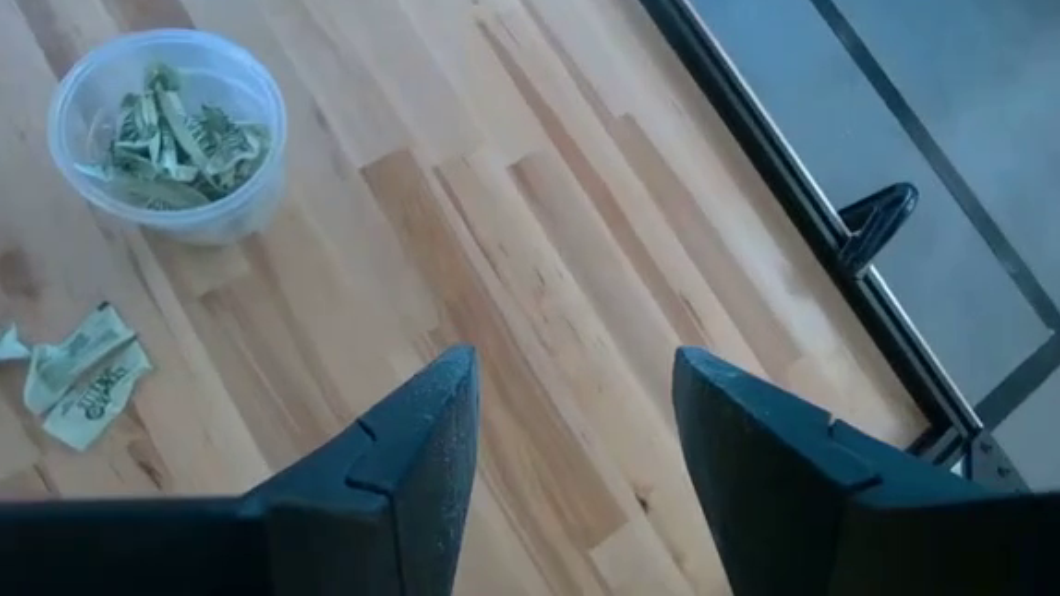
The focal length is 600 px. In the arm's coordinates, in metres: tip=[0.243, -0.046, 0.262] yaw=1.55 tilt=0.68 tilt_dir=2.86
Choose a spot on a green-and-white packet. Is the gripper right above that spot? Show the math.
Green-and-white packet: pixel (87, 408)
Where the gripper would land: (453, 423)
Error right in the picture ~ -0.200 m
Error up in the picture ~ 0.005 m
Picture right, in the arm's axes = (cos(yaw), sin(yaw)) = (cos(1.55), sin(1.55)) = (0.021, 1.000)
Picture up, in the arm's axes = (-sin(yaw), cos(yaw)) = (-1.000, 0.021)
Move = error right * picture right + error up * picture up = -0.200 * (0.021, 1.000) + 0.005 * (-1.000, 0.021) = (-0.009, -0.200) m
Target = tip + move = (0.243, -0.046) + (-0.009, -0.200) = (0.234, -0.246) m
Distance to move = sqrt((-0.009)**2 + (-0.200)**2) = 0.200 m
Lined up (within 0.02 m)? 0.200 >= 0.02, so no
